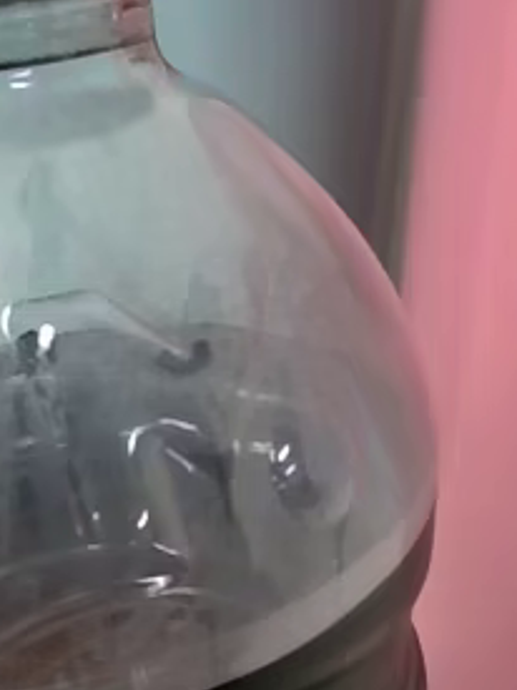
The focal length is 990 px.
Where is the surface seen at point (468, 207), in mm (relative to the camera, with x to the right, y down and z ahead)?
(33, -22, 168)

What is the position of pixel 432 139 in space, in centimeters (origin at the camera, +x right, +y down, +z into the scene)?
(2.9, -3.5, 17.8)

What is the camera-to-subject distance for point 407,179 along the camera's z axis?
192 millimetres

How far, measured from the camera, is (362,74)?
0.212 m

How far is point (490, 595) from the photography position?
0.188m

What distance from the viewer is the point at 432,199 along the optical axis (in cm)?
18.0

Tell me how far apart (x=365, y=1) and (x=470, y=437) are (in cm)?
8.9

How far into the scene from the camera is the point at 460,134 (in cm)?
16.6

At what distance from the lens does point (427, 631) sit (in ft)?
0.687

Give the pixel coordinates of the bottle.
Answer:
[74,442]

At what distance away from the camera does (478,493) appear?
0.182 meters

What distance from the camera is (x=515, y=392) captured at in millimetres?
167
